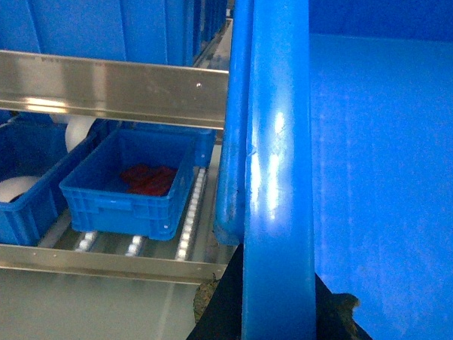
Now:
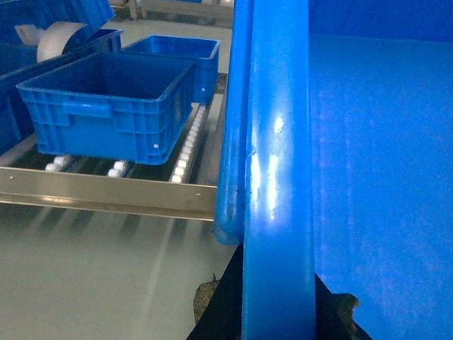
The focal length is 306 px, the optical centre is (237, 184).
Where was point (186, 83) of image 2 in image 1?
[189, 160]
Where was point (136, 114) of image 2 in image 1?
[151, 207]
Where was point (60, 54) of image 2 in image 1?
[85, 137]
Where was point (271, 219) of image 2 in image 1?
moved
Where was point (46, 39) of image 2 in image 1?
[73, 123]
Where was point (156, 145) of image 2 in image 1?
[165, 226]
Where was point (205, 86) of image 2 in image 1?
[204, 153]
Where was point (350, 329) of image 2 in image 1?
on the gripper
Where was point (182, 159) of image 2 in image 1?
[186, 231]
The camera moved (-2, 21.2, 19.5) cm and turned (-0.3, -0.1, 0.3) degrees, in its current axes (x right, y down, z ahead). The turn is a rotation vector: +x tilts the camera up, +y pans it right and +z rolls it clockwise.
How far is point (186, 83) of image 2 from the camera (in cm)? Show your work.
In image 1: (189, 160)
Lens distortion: small
With the camera's turn undone = (189, 160) rotated by (0.3, 0.1, -0.3) degrees = (189, 159)
Parallax in y = 159 - 83 = 76 px
Pixels from centre = 159 - 184 = -25 px
Depth = (focal length × move down - pixels from centre × move ahead) / parallax = (306 × 21.2 - (-25) × 19.5) / 76 = (6487.2 - (-487.5)) / 76 = 6974.7 / 76 = 91.8 cm
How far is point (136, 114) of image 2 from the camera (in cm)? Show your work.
In image 1: (151, 207)
Lens distortion: small
With the camera's turn undone = (151, 207) rotated by (0.3, 0.1, -0.3) degrees = (152, 206)
Parallax in y = 206 - 114 = 92 px
Pixels from centre = 206 - 184 = 22 px
Depth = (focal length × move down - pixels from centre × move ahead) / parallax = (306 × 21.2 - 22 × 19.5) / 92 = (6487.2 - 429) / 92 = 6058.2 / 92 = 65.8 cm
